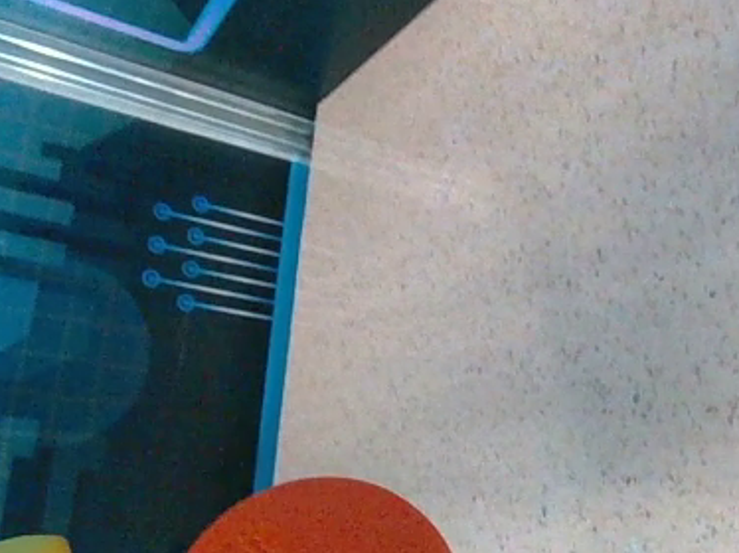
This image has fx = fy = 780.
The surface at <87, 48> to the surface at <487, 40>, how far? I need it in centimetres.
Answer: About 43.4 cm apart.
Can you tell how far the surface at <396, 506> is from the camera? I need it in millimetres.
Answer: It's about 135 mm away.
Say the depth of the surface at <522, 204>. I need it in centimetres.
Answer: The camera is 48.2 cm from the surface at <522, 204>.
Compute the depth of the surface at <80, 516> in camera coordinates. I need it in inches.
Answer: It's 28.8 in away.
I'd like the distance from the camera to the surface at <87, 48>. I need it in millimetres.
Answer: Approximately 790 mm.
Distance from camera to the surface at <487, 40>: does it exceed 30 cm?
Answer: yes
